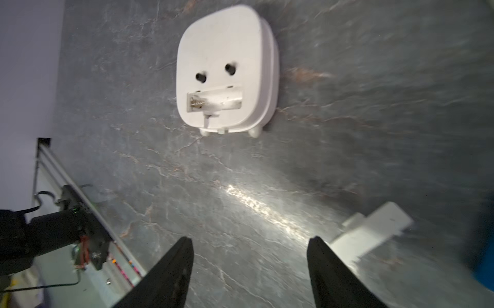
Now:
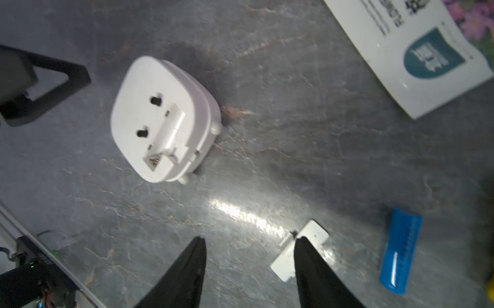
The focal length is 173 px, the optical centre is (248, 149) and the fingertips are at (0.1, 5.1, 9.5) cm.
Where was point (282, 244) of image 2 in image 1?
[347, 224]
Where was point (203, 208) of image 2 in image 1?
[254, 176]
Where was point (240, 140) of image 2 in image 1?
[310, 105]
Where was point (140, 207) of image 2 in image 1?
[185, 168]
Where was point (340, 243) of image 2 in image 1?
[425, 232]
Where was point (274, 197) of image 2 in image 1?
[345, 172]
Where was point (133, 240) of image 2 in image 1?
[173, 201]
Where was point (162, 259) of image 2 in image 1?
[202, 222]
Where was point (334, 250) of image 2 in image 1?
[416, 239]
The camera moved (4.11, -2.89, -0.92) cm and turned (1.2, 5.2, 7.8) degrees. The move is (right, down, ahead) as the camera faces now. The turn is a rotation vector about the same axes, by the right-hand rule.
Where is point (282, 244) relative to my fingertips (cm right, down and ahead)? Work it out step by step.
In image 1: (347, 224)
Lens distortion: small
With the camera's turn undone = (347, 224) rotated by (-1.2, -5.2, -7.8) degrees = (337, 212)
Parallax in x = 337 - 282 = 55 px
Pixels from centre = 337 - 248 = 89 px
Depth = (focal length * move right - pixels from centre * move ahead) / parallax = (173 * 4.11 - 89 * (-0.92)) / 55 = (711.03 - (-81.88)) / 55 = 792.91 / 55 = 14.4 cm
Right of the camera ≈ 2.9 cm
Down from the camera ≈ 7.4 cm
From the fingertips = (right, down, depth) - fingertips = (2.9, 7.4, 14.4) - (0.1, 5.1, 9.5) = (2.8, 2.3, 4.9) cm
Between the fingers? no
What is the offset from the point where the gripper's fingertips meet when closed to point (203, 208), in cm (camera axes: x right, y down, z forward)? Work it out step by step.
In image 1: (254, 176)
Lens distortion: small
With the camera's turn undone = (254, 176) rotated by (-1.2, -5.2, -7.8) degrees = (242, 180)
Parallax in x = 242 - 203 = 39 px
Pixels from centre = 242 - 248 = -6 px
Depth = (focal length * move right - pixels from centre * move ahead) / parallax = (173 * 4.11 - (-6) * (-0.92)) / 39 = (711.03 - 5.52) / 39 = 705.51 / 39 = 18.1 cm
Right of the camera ≈ -4.7 cm
Down from the camera ≈ 5.8 cm
From the fingertips = (right, down, depth) - fingertips = (-4.7, 5.8, 18.1) - (0.1, 5.1, 9.5) = (-4.8, 0.7, 8.6) cm
Between the fingers? no
